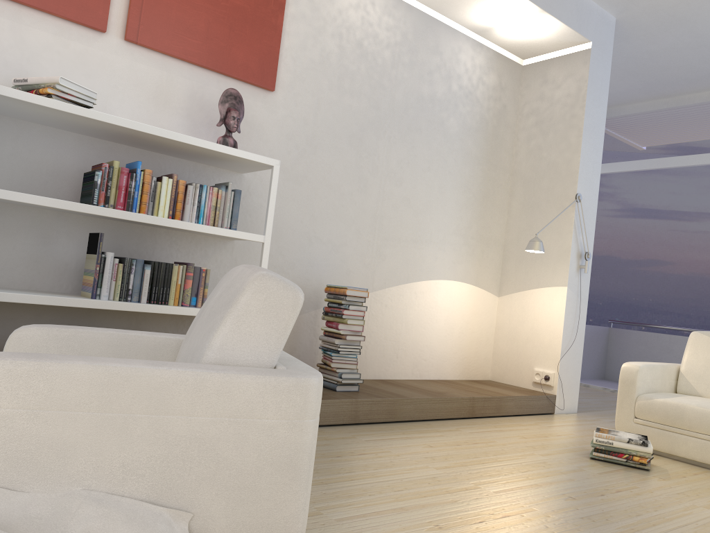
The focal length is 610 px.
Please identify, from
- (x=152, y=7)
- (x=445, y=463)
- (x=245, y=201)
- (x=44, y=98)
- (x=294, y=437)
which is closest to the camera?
(x=294, y=437)

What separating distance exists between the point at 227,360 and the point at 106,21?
8.68ft

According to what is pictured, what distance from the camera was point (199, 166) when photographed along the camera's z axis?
153 inches

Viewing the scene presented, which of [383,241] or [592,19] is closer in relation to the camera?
[383,241]

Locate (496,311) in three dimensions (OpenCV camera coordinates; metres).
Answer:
(1.34, 0.42, 5.80)

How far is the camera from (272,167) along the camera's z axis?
3.70 meters

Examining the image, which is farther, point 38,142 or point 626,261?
point 626,261

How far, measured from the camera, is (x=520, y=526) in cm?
235

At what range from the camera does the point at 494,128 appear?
5.68 m

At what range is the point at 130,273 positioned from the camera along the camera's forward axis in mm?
3241

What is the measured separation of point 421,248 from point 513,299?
115 centimetres

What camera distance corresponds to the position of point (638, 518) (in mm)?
2619

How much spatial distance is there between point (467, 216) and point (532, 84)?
4.80 feet

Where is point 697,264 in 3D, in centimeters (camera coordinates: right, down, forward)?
(611, -4, 1096)

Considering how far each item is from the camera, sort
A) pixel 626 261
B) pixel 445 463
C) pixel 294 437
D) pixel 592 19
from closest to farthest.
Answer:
pixel 294 437
pixel 445 463
pixel 592 19
pixel 626 261

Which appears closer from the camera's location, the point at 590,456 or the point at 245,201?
the point at 590,456

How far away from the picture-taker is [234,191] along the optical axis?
360 cm

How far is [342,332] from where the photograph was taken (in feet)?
13.4

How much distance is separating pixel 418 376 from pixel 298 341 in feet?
4.19

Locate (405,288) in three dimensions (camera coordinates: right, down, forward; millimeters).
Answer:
(418, 179, 5042)

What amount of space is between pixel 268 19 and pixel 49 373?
3.31 m

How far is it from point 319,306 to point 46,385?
10.3 feet

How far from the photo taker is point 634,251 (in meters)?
11.2
